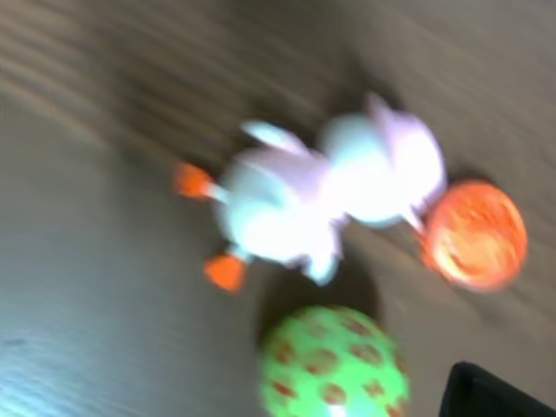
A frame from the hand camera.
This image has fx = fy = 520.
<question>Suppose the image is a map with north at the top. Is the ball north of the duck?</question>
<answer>no</answer>
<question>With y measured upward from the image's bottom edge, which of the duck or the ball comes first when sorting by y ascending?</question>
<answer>the ball</answer>
